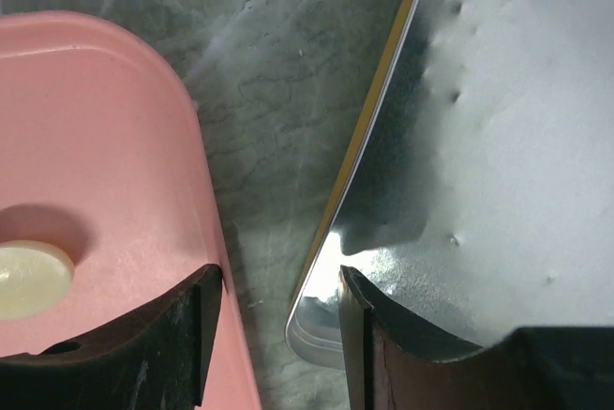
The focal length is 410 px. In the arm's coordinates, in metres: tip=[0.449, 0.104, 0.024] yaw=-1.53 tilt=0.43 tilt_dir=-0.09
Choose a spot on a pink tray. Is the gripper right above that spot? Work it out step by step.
Pink tray: pixel (47, 143)
Spot straight below the gripper: (279, 255)
Gap right in the picture: about -0.074 m
Gap up in the picture: about 0.049 m
Picture right, in the arm's axes = (cos(yaw), sin(yaw)) = (cos(-1.53), sin(-1.53)) = (0.041, -0.999)
Picture up, in the arm's axes = (-sin(yaw), cos(yaw)) = (0.999, 0.041)
Move = gap right * picture right + gap up * picture up = -0.074 * (0.041, -0.999) + 0.049 * (0.999, 0.041) = (0.046, 0.076) m
Goal = tip + move = (0.449, 0.104) + (0.046, 0.076) = (0.495, 0.180) m
Distance to move = sqrt(0.046^2 + 0.076^2) = 0.089 m
Lined up (within 0.02 m)? 0.089 >= 0.02, so no
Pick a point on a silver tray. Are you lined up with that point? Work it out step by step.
Silver tray: pixel (505, 216)
Spot straight below the gripper: (279, 255)
Gap right in the picture: about 0.092 m
Gap up in the picture: about 0.012 m
Picture right, in the arm's axes = (cos(yaw), sin(yaw)) = (cos(-1.53), sin(-1.53)) = (0.041, -0.999)
Picture up, in the arm's axes = (-sin(yaw), cos(yaw)) = (0.999, 0.041)
Move = gap right * picture right + gap up * picture up = 0.092 * (0.041, -0.999) + 0.012 * (0.999, 0.041) = (0.016, -0.091) m
Goal = tip + move = (0.449, 0.104) + (0.016, -0.091) = (0.465, 0.013) m
Distance to move = sqrt(0.016^2 + (-0.091)^2) = 0.092 m
Lined up (within 0.02 m)? 0.092 >= 0.02, so no
